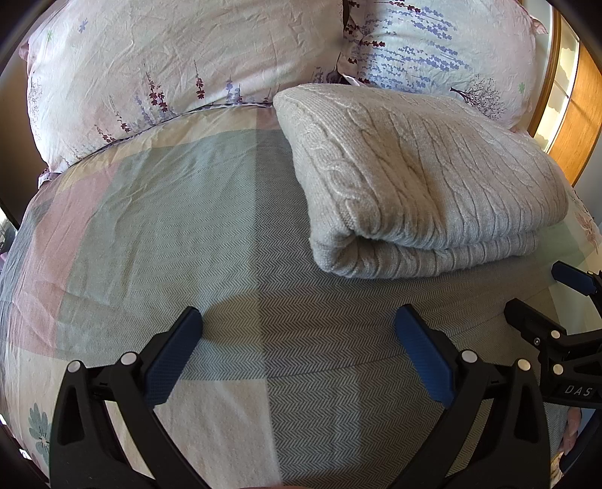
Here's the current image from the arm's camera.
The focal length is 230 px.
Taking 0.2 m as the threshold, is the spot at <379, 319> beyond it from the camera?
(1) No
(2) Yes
(1)

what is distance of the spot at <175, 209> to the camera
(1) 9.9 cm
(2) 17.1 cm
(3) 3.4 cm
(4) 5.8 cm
(2)

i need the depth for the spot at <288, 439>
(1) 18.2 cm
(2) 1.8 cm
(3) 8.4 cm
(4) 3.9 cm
(3)

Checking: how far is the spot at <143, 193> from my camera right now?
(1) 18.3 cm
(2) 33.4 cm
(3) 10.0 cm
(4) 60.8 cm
(1)

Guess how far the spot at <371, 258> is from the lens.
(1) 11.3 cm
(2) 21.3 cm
(1)

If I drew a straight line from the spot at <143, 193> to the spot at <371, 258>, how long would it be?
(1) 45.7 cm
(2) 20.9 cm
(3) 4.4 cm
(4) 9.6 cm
(2)

